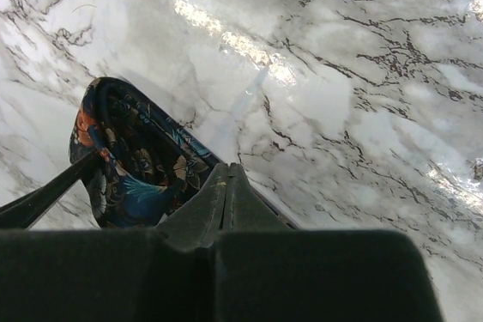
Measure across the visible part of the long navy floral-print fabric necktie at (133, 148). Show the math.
Physical span ≈ 5.8 cm
Edges: (90, 200), (164, 113)
Apparent span = √((164 − 90)² + (200 − 113)²) = 114 px
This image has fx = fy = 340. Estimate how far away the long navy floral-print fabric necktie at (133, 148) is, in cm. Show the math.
Depth = focal length × physical span ÷ apparent span = 340 × 5.8 ÷ 114 = 17.3 cm
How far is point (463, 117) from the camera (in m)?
0.128
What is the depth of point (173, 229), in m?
0.079
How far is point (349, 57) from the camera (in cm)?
13.7
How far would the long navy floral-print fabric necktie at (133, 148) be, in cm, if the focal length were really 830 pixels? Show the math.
Depth = focal length × physical span ÷ apparent span = 830 × 5.8 ÷ 114 = 42.2 cm
